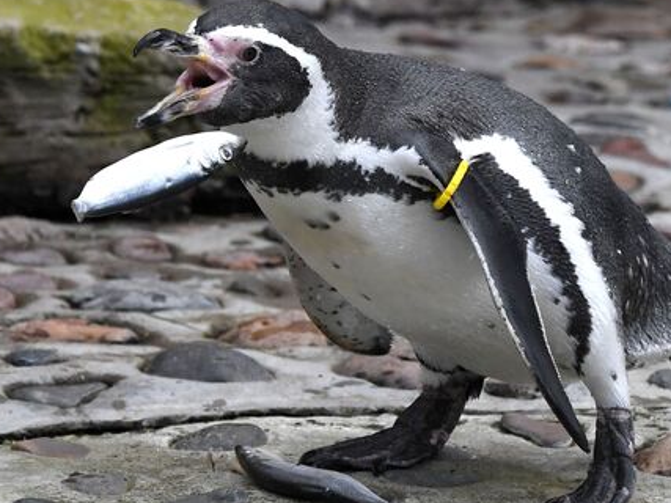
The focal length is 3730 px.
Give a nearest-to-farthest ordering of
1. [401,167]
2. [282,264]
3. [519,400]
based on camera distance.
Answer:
[401,167]
[519,400]
[282,264]

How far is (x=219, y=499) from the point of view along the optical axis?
707 centimetres

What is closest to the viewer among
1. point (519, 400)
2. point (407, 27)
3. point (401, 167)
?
point (401, 167)

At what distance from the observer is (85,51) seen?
11.5 m

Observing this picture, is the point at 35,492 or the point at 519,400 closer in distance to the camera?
the point at 35,492

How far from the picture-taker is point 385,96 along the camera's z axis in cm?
691

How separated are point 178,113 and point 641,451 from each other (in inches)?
69.0

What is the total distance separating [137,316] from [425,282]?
9.82 feet

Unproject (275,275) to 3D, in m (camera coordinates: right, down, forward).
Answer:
(-0.17, 0.07, 10.83)

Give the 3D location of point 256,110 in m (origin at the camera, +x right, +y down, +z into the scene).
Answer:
(-0.14, -0.25, 6.59)

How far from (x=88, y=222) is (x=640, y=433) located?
4063 millimetres

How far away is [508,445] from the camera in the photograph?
7.97 m

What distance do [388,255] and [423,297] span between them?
0.64 feet

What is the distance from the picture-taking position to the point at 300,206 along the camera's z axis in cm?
676

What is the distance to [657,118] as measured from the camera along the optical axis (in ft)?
48.3

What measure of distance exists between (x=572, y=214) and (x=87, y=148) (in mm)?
4786

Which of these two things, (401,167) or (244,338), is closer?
(401,167)

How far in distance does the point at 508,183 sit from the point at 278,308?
11.1 feet

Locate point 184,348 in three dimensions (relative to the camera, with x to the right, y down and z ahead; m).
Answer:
(-0.36, 0.23, 8.86)

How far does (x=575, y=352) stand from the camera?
276 inches

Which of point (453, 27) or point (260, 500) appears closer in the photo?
point (260, 500)

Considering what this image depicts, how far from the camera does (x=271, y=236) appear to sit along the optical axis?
1176cm

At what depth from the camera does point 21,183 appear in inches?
458
